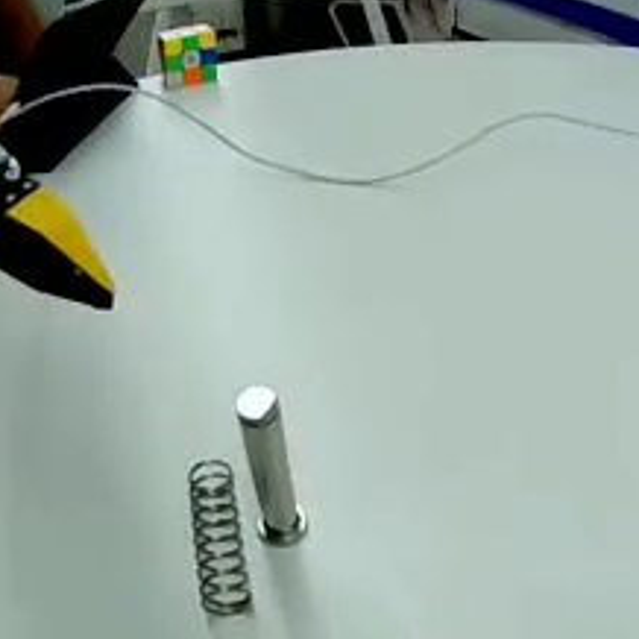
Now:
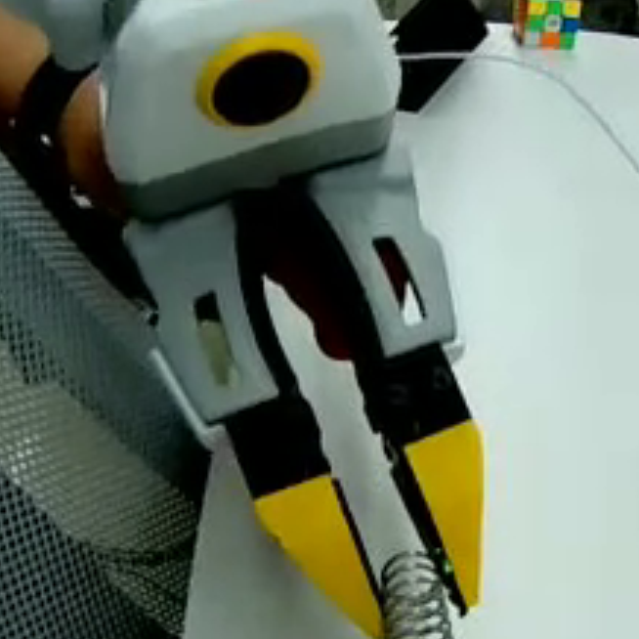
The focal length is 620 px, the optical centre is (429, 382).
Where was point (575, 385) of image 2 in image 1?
[155, 358]
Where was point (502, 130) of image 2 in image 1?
[126, 163]
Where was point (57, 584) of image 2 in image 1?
out of view
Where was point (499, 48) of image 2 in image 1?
[144, 96]
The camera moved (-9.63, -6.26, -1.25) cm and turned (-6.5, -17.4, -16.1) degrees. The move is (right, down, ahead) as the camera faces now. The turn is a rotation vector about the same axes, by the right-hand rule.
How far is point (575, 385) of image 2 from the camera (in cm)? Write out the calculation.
Same point in image 1: (155, 358)
Lens distortion: too large to triangulate
Depth by eye ≈ 28.1 cm
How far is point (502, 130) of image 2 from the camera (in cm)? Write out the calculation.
Same point in image 1: (126, 163)
Lens distortion: too large to triangulate
Depth by eye ≈ 43.6 cm
